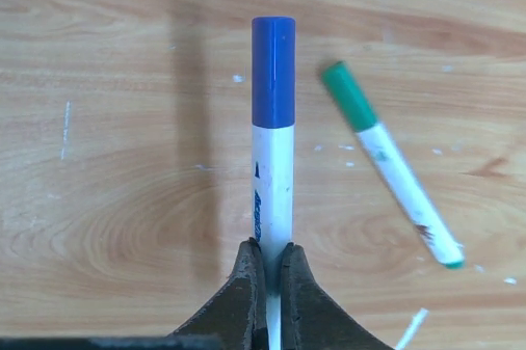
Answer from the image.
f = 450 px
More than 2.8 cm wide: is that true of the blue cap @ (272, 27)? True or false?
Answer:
False.
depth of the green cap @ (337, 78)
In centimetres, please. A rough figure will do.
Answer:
19 cm.
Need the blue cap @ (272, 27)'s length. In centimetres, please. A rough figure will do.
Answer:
3 cm.
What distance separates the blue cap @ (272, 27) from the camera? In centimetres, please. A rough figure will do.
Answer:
12 cm.
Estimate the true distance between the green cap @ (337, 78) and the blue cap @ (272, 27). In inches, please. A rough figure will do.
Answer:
3 in.
